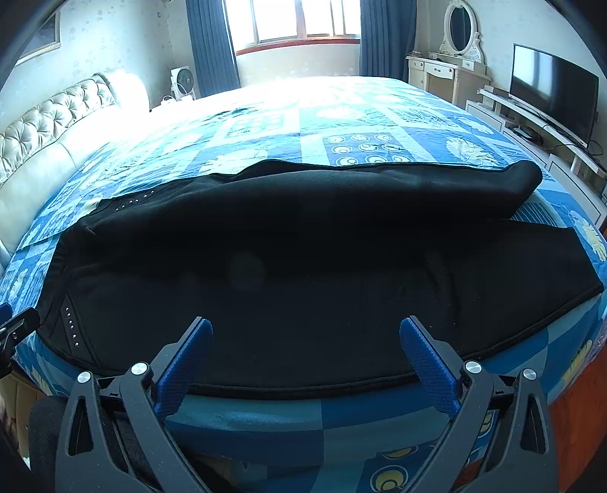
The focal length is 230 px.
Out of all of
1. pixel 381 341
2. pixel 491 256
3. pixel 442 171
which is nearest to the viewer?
pixel 381 341

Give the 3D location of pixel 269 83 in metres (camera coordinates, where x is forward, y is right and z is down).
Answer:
(1.126, -0.229, -1.041)

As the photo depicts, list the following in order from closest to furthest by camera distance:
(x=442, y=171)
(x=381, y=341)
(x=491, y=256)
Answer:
(x=381, y=341)
(x=491, y=256)
(x=442, y=171)

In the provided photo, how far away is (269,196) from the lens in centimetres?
21.9

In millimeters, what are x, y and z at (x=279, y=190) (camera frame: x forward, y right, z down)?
(220, -27, -62)

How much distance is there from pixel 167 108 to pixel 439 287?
1.907 metres

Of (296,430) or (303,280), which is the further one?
(303,280)

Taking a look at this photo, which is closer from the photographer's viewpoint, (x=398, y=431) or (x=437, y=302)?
(x=398, y=431)

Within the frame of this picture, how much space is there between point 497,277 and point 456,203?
0.091 meters

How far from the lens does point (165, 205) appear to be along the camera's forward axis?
22.2cm

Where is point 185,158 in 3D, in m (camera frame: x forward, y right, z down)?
(0.419, -0.260, -0.205)

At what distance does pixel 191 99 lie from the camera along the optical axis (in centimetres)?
162.7

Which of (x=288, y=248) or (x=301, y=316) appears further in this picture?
(x=288, y=248)

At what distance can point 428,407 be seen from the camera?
0.373 feet

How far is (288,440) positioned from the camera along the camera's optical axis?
11.3 centimetres

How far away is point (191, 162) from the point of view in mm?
398

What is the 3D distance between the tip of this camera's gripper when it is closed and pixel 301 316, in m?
0.039

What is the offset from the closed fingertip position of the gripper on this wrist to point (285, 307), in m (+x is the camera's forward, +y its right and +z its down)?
(0.043, -0.018, 0.004)

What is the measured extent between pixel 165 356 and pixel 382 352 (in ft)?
0.427

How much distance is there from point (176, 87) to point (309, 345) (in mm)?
2806

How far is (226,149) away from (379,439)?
1.616ft

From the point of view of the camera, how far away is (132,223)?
0.225 m

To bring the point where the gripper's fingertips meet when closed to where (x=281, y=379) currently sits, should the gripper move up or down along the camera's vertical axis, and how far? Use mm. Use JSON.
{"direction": "down", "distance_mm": 45}

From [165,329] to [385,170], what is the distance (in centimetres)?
31.9

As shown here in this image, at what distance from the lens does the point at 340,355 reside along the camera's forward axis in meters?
0.144

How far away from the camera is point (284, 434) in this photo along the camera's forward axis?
116mm

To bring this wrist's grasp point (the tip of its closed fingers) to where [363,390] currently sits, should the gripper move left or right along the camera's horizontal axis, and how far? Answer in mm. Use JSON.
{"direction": "right", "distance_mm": 35}
